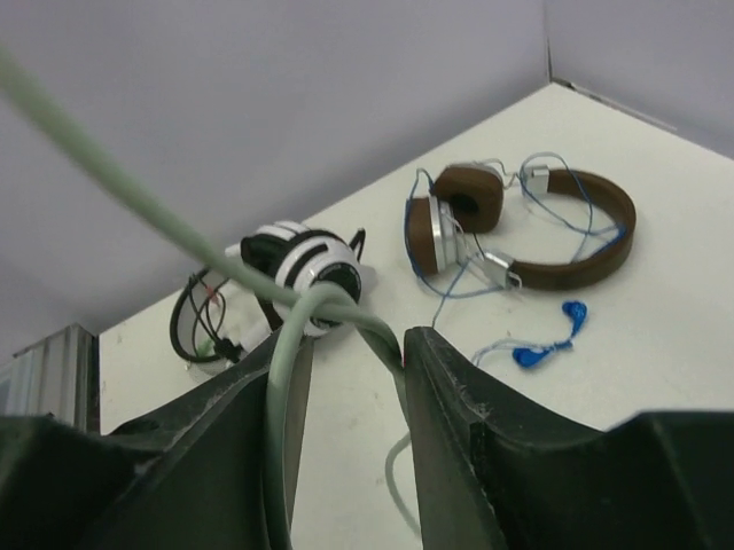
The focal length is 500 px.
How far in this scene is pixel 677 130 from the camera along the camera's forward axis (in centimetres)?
56.6

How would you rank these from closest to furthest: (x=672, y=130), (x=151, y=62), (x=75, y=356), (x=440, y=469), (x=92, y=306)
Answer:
(x=440, y=469) < (x=151, y=62) < (x=672, y=130) < (x=75, y=356) < (x=92, y=306)

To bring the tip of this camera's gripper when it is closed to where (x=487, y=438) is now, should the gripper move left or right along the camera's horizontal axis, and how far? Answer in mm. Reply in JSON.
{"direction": "right", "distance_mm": 19}

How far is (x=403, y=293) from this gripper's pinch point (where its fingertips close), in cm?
37.0

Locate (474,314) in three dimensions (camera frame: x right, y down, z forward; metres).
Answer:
(0.101, 0.037, 0.472)

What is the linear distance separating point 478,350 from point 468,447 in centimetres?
38.9

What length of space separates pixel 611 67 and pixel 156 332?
2.111 ft

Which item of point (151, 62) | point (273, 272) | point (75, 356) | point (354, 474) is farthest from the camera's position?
point (75, 356)

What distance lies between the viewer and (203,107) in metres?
0.567

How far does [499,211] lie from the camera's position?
51.2 centimetres

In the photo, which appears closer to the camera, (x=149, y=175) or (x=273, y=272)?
(x=273, y=272)

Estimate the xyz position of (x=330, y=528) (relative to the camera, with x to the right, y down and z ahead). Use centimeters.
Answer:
(-2.8, 19.3, 37.7)

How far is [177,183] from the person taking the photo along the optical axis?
606 millimetres

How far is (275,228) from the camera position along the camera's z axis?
1.627ft

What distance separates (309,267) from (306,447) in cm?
15.7

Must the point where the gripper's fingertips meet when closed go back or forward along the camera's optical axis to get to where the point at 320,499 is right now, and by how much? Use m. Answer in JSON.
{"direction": "forward", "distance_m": 0.247}

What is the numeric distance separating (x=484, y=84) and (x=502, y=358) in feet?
1.421

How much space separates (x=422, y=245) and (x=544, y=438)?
0.417 metres

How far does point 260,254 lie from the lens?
1.604ft

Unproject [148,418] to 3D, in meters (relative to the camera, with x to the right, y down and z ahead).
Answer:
(-0.034, 0.023, 0.078)

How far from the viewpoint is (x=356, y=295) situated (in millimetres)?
484

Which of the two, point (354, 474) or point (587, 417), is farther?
point (354, 474)

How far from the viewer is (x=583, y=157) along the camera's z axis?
1.883ft

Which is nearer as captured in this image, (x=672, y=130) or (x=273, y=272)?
(x=273, y=272)

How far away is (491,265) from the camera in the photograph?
463 mm

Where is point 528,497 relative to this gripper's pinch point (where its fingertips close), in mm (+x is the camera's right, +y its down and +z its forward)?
(20, 5, -98)

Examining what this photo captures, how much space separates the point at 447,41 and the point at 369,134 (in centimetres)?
15.3
